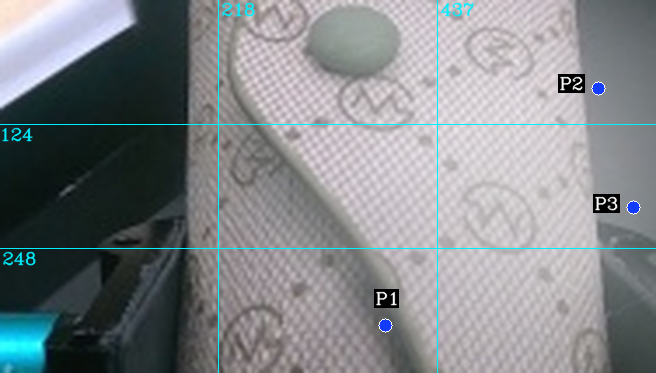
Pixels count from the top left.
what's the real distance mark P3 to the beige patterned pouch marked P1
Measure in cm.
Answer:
11.4
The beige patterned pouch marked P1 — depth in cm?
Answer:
8.1
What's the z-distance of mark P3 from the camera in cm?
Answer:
17.5
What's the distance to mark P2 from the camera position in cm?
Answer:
19.9
